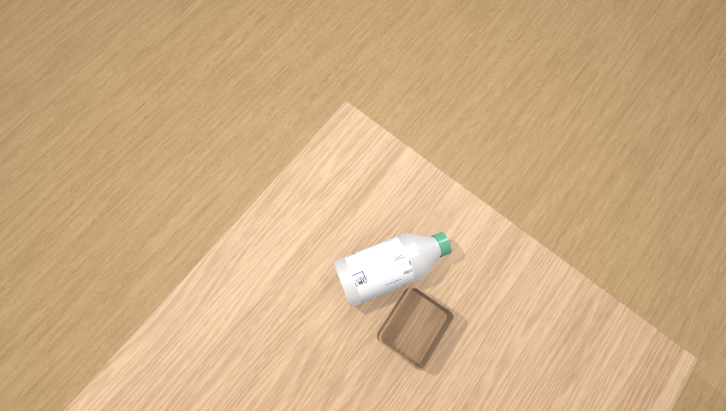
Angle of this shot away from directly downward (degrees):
15°
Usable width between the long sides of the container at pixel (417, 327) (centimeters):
6.1 cm
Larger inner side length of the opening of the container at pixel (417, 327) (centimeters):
7.5 cm
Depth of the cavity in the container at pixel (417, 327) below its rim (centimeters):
3.3 cm
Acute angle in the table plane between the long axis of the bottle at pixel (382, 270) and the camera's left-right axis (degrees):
22°
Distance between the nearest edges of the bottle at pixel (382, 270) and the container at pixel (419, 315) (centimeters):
0.4 cm
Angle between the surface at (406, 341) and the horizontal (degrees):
0°
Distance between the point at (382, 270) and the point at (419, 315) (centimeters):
9.3 cm
